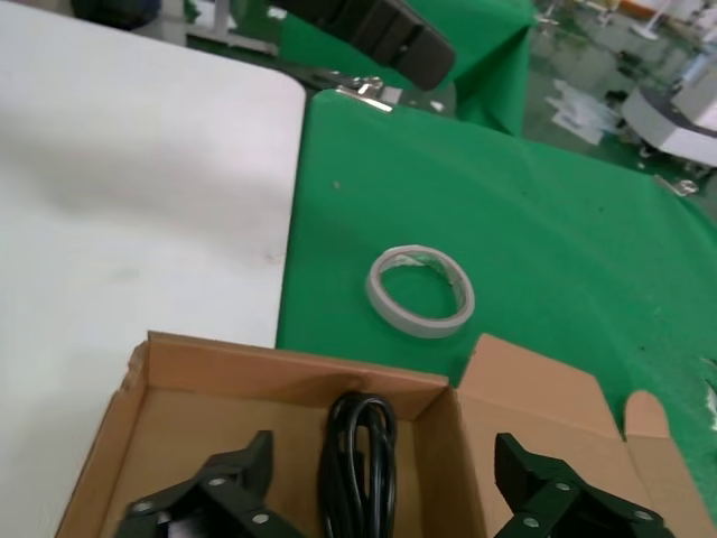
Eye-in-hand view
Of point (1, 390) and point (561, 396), point (561, 396) is higher.
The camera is 27 cm above the work surface.
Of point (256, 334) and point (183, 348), point (183, 348) is higher.
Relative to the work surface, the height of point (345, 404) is 3 cm.
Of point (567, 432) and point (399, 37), point (567, 432) is lower.
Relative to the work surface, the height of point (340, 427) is 3 cm.
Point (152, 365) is 3 cm above the work surface.
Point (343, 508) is 3 cm above the work surface.
